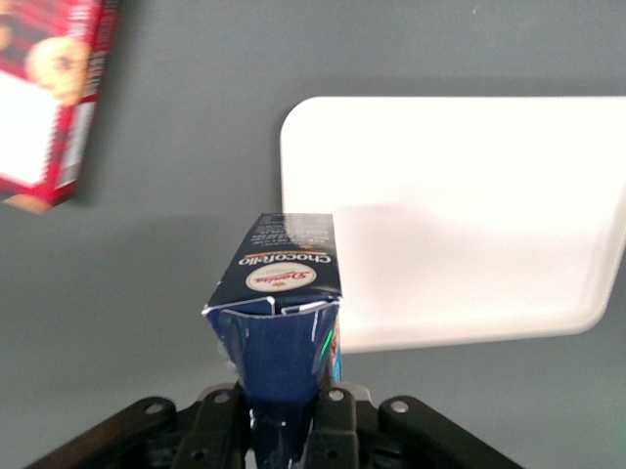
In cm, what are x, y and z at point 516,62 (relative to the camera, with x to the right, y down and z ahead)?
(15.7, -13.9, 29.4)

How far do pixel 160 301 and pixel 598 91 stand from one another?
40.9cm

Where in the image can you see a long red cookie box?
(49,98)

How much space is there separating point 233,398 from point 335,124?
0.733 ft

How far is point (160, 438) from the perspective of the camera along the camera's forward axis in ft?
0.343

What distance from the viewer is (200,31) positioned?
260mm

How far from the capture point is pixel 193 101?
276mm

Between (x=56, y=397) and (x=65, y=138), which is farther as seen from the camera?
(x=56, y=397)

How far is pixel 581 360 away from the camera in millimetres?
421

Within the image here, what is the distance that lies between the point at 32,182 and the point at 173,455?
0.769 feet

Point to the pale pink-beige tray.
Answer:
(460, 195)

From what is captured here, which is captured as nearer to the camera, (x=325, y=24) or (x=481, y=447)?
(x=481, y=447)

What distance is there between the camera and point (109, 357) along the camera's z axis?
1.133 feet

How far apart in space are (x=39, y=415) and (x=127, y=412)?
34.5cm

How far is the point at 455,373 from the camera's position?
40.0 centimetres

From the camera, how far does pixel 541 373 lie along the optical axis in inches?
16.52

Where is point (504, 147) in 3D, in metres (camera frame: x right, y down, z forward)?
(0.156, -0.077, 0.312)

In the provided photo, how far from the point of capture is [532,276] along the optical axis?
0.366m
